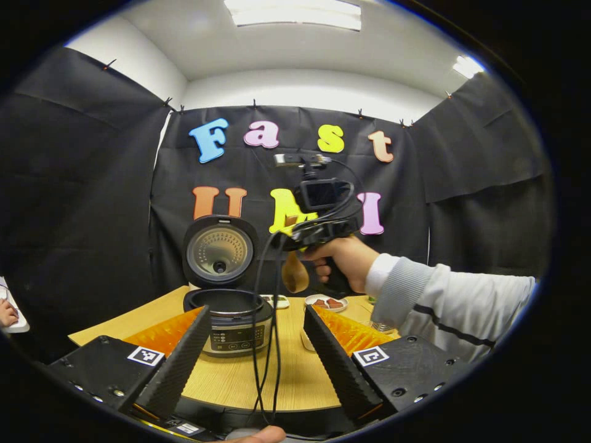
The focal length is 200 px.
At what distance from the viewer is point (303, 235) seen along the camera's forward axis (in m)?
0.27

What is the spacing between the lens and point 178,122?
0.99m

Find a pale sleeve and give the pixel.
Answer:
(444, 307)

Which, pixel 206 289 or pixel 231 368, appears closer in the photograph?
pixel 231 368

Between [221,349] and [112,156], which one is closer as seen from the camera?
[221,349]

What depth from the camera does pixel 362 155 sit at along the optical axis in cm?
113.5

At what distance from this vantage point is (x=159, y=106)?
0.84 m

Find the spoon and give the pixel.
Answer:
[295,275]

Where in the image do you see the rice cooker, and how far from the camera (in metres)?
(233, 316), 0.343 metres

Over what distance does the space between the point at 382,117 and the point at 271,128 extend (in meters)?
0.91

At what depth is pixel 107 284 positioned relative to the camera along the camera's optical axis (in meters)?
0.56

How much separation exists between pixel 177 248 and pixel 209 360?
0.79 meters

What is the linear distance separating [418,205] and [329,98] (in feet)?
3.70

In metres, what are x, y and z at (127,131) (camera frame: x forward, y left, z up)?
(0.649, 0.867, 0.565)

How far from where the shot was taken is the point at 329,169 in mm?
1116

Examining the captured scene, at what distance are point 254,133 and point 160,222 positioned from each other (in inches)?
31.94

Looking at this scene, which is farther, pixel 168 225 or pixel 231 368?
pixel 168 225

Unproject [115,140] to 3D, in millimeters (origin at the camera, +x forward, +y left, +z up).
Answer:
(586, 875, 482)

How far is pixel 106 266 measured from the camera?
0.58 metres

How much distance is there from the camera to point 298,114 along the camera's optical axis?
3.703ft
